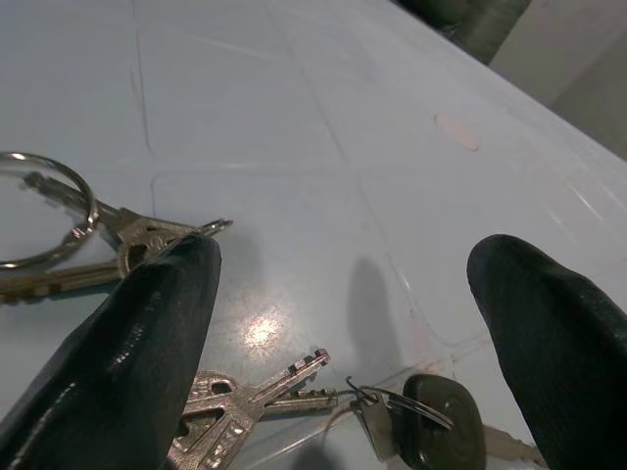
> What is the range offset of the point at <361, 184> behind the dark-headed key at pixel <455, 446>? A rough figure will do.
~10 cm
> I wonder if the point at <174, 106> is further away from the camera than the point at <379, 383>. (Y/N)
Y
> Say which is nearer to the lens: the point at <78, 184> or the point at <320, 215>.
the point at <78, 184>
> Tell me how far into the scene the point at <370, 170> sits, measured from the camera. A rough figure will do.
~25 cm
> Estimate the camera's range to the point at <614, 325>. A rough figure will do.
~7 cm
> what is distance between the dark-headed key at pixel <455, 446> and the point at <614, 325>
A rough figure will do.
~8 cm
